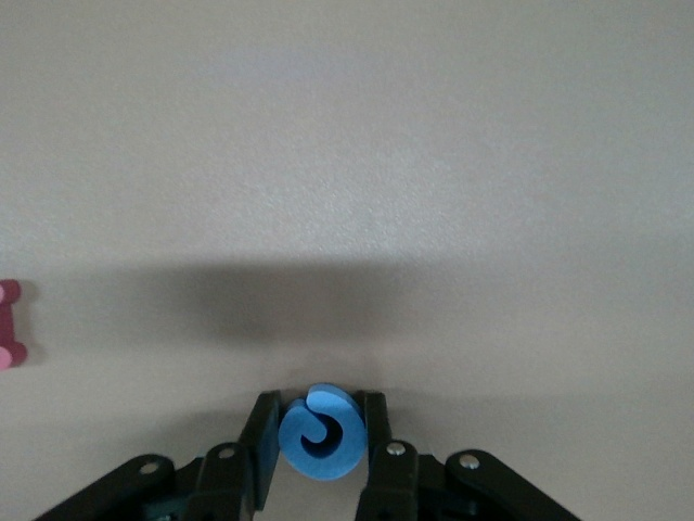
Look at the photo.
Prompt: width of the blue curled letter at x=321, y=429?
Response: 0.031 meters

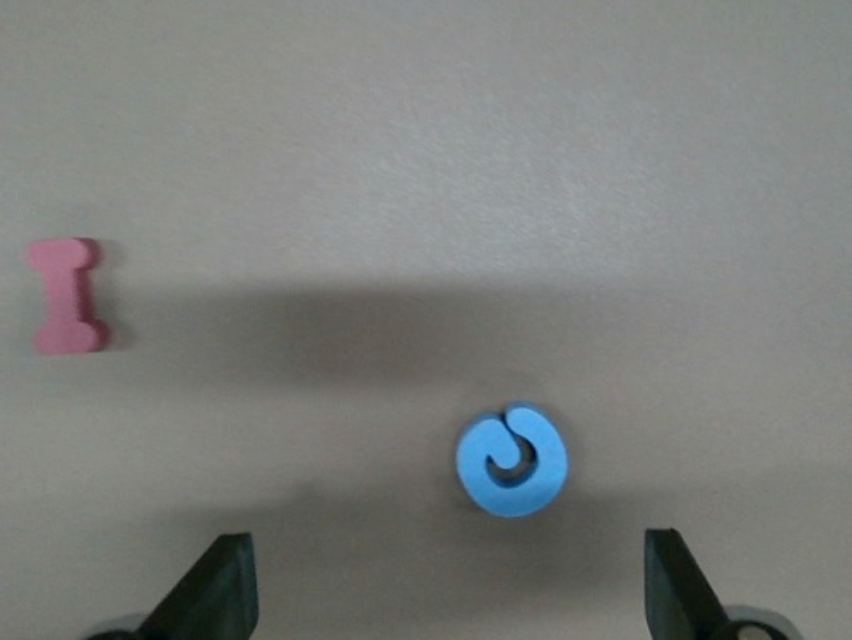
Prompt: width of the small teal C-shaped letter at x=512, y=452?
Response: 0.030 meters

